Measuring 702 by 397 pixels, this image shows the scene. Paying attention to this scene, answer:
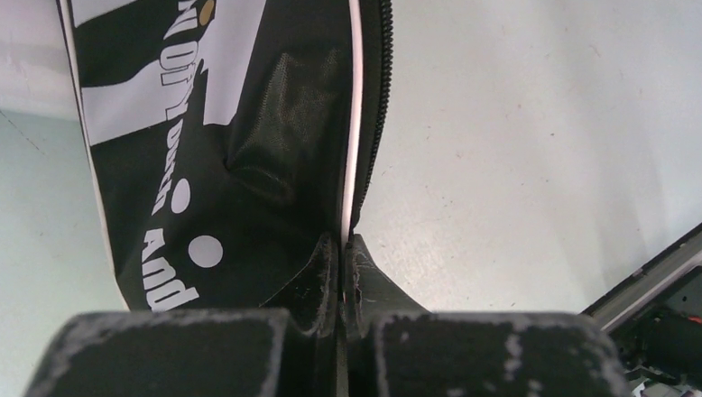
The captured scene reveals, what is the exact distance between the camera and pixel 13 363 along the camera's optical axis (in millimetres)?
246

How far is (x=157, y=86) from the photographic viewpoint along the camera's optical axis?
22.0 cm

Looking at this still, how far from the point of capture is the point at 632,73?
38.3 cm

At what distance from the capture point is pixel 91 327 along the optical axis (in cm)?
3.4

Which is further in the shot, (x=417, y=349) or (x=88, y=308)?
(x=88, y=308)

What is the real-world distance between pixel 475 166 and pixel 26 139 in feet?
1.067

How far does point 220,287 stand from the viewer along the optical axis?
18.1 cm

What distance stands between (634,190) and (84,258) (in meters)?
0.496

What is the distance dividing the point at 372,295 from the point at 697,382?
44.5 centimetres

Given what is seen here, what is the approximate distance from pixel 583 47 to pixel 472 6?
125mm

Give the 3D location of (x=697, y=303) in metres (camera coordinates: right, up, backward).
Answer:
(0.392, -0.119, -0.439)

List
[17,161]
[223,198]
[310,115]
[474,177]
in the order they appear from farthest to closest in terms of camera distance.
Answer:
[474,177] > [17,161] > [223,198] > [310,115]

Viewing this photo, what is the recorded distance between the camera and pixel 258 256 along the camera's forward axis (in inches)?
6.67

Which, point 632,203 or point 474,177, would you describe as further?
point 632,203

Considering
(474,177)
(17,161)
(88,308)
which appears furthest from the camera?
(474,177)

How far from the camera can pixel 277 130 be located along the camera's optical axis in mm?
152

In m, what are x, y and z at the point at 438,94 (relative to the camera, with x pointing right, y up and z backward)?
(0.072, 0.086, -0.319)

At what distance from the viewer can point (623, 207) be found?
0.400 metres

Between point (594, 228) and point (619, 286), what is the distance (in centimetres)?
7.9

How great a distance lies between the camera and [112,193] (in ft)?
0.759

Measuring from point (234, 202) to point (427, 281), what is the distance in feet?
0.697

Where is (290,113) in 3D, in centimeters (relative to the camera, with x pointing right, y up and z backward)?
(-2.3, 3.2, -14.6)
